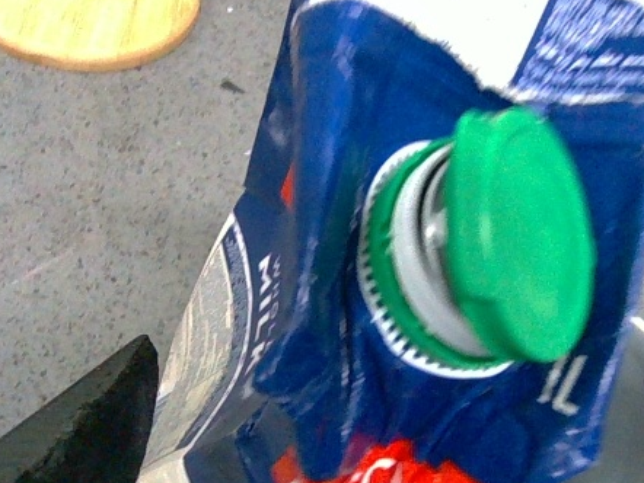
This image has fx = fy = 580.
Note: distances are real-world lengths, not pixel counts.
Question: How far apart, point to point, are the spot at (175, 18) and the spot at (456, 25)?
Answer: 287 millimeters.

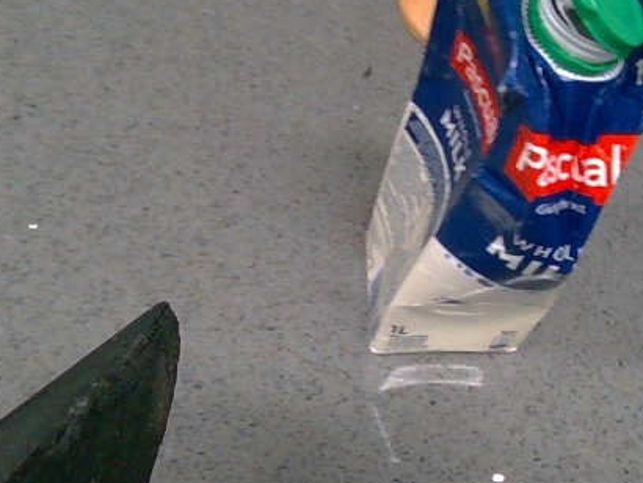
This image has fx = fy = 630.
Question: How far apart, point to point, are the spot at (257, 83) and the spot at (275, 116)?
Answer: 30 millimeters.

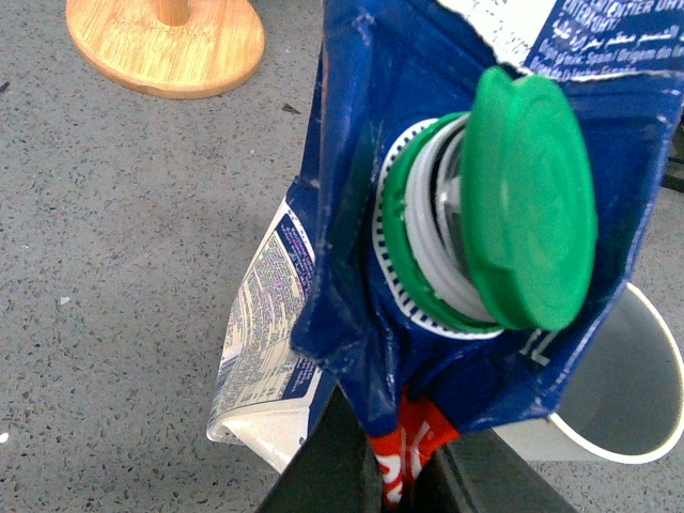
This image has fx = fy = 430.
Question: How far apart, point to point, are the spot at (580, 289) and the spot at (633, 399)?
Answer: 168 millimeters.

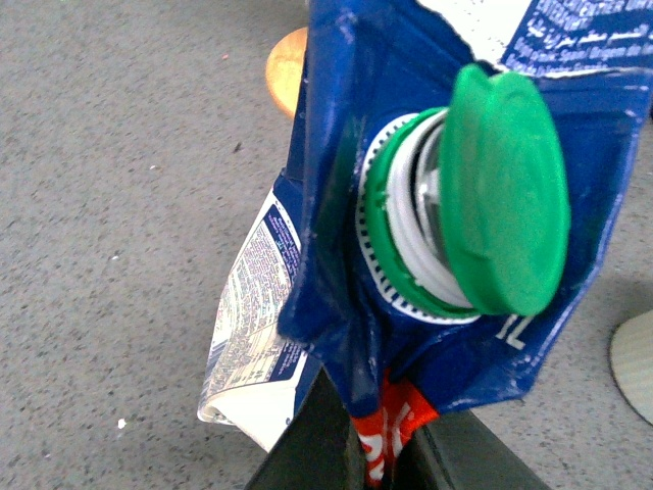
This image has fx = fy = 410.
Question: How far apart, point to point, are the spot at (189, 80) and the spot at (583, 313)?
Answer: 347 millimeters.

